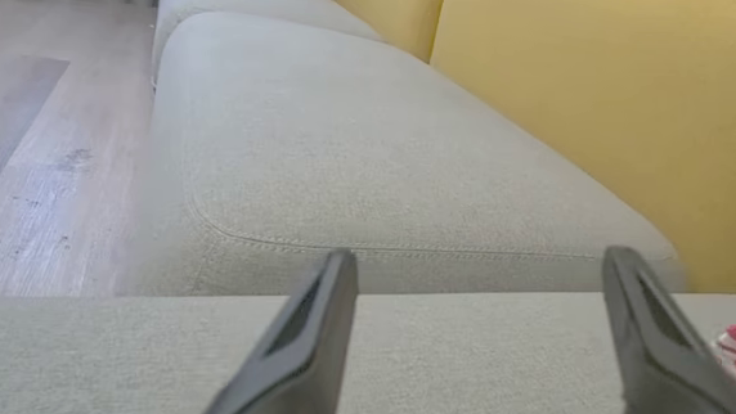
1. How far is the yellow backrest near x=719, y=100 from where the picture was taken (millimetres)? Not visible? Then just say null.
710 mm
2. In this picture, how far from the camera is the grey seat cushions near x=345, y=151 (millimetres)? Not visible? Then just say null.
665 mm
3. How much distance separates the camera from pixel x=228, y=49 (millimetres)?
1059 mm
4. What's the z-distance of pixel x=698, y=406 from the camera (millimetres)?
68 mm
